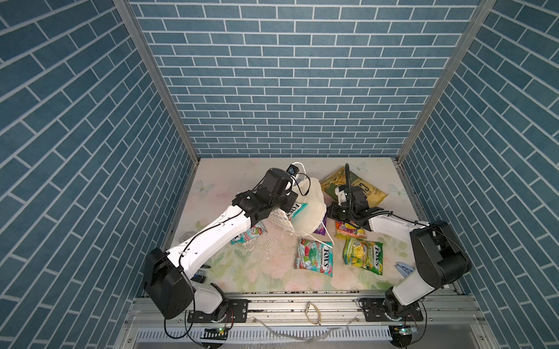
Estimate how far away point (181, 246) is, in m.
0.440
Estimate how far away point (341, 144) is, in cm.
119.7
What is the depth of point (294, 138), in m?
1.163
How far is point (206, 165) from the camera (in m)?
1.220
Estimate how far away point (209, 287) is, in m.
0.624
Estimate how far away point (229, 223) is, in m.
0.492
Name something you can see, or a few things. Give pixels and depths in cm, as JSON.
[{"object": "teal snack packet in bag", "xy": [313, 255], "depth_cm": 84.1}, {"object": "green Fox's mint candy bag", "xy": [259, 229], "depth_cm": 92.7}]
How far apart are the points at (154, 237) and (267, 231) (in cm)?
46.7
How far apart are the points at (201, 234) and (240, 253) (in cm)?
46.4
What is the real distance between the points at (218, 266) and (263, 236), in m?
0.208
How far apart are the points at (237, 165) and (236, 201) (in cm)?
71.7
